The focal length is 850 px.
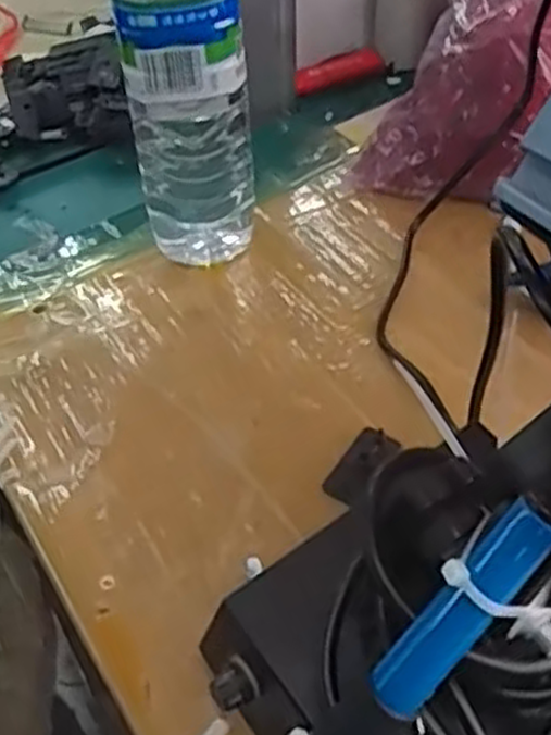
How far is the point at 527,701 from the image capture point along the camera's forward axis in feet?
0.802

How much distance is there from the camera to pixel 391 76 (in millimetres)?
606

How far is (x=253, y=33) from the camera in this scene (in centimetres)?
51.6

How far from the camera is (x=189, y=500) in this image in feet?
1.237

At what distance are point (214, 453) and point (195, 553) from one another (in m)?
0.051

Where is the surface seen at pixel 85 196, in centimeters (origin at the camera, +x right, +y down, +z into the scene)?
(-11.8, -10.6, 51.8)

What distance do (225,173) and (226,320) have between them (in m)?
0.079

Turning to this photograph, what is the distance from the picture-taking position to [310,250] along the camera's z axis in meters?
0.487

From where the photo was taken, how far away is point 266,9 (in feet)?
1.683

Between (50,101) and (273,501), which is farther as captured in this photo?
(50,101)

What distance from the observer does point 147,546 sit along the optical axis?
36.7 cm

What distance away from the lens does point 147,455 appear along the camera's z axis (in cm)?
39.4

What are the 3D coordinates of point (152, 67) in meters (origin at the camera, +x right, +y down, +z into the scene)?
(-0.058, -0.141, 0.389)

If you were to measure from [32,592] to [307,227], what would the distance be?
36.0 centimetres

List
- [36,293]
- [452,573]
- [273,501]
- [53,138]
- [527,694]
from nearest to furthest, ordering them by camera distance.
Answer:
1. [452,573]
2. [527,694]
3. [273,501]
4. [36,293]
5. [53,138]

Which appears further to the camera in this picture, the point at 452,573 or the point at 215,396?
the point at 215,396

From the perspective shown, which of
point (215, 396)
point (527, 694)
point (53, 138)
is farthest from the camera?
point (53, 138)

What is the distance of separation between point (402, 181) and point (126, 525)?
0.867 ft

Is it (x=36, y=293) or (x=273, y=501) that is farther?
(x=36, y=293)

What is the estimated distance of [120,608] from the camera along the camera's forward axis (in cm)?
35.2

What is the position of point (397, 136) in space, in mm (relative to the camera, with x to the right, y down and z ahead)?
(73, -138, 502)

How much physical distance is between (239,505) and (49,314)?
159 millimetres

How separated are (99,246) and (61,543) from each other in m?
0.191
